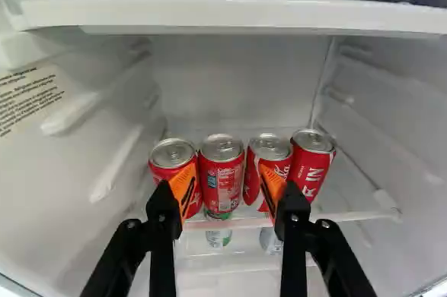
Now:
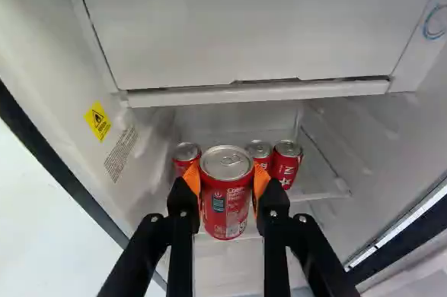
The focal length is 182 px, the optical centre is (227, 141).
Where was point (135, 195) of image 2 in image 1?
[35, 203]
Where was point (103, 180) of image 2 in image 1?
out of view
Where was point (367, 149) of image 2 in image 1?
[434, 144]
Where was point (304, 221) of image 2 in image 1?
on the gripper
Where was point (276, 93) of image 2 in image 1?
[313, 10]
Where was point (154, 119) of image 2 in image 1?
[111, 88]
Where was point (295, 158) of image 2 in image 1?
[326, 155]
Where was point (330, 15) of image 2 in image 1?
out of view
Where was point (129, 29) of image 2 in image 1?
out of view
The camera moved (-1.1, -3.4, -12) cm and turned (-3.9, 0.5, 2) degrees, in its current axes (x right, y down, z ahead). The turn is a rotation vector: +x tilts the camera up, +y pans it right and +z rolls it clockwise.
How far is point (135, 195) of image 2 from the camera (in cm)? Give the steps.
Same point in image 1: (35, 203)
Lens distortion: too large to triangulate
Estimated depth ≈ 24.8 cm
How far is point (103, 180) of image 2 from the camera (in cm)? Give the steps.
Same point in image 1: out of view, so can't triangulate
Estimated depth ≈ 18.4 cm
